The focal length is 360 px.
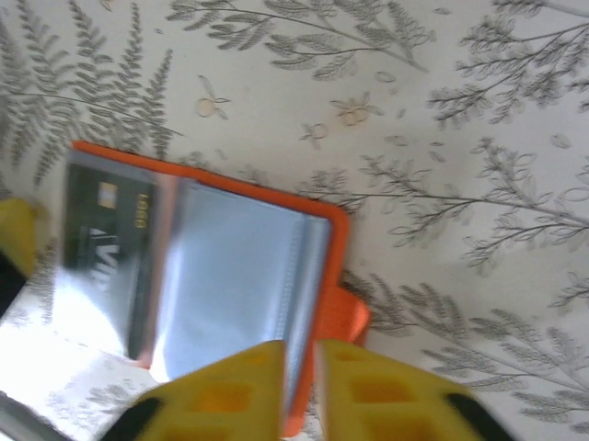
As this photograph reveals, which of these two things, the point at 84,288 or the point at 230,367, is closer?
the point at 230,367

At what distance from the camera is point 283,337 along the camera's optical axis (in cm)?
14.4

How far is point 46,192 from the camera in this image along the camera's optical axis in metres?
0.191

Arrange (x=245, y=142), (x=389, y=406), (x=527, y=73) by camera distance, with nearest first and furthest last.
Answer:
(x=389, y=406) → (x=527, y=73) → (x=245, y=142)

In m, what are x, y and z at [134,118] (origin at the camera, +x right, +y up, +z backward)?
(-0.076, 0.047, -0.167)

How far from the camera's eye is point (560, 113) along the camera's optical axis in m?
0.114

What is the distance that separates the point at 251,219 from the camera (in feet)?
0.466

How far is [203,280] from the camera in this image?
0.153 meters

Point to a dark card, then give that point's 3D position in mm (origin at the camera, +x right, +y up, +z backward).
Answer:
(103, 241), at (-92, -10, -169)

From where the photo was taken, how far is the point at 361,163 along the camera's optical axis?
0.446ft

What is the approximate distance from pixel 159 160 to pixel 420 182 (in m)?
0.114

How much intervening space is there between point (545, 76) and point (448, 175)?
4.2cm

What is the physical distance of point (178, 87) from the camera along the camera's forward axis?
157mm

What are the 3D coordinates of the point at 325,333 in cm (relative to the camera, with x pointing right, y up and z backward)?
(1.1, -4.5, -14.2)

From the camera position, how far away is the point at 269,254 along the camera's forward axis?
5.58 inches

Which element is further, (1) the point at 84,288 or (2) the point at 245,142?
(1) the point at 84,288

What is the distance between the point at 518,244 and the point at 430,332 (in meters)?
0.044

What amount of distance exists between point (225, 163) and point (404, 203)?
76 mm
